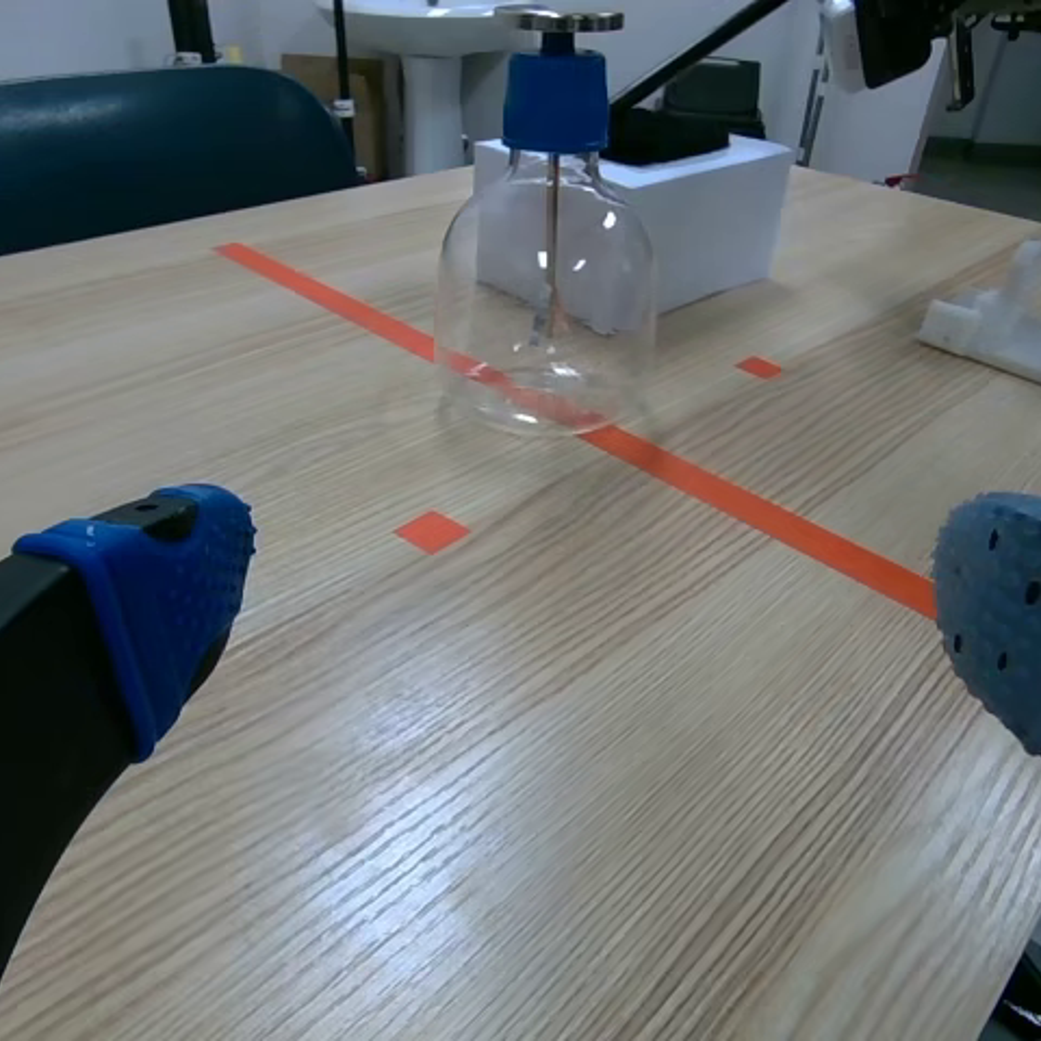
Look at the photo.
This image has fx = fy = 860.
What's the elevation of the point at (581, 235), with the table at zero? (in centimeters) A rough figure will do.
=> 9 centimetres
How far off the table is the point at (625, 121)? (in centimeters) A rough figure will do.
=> 9 centimetres
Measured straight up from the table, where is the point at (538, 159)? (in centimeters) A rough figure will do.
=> 11 centimetres
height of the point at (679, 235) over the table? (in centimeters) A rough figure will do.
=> 5 centimetres
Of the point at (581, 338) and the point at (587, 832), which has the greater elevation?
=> the point at (581, 338)
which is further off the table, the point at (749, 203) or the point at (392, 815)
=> the point at (749, 203)
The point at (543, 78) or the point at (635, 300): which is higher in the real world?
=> the point at (543, 78)
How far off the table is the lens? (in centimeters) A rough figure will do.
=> 18 centimetres
